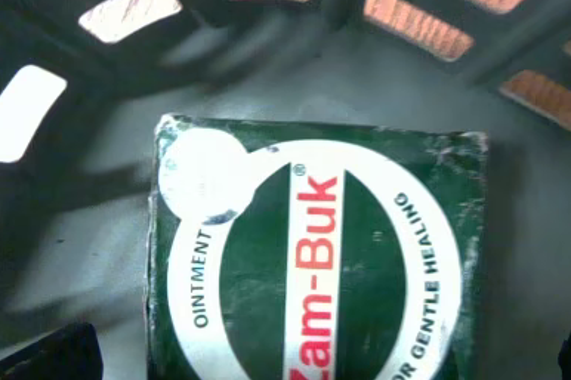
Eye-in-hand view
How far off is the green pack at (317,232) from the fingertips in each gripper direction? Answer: Left by 0.1 centimeters; up by 2.3 centimeters; forward by 0.8 centimeters
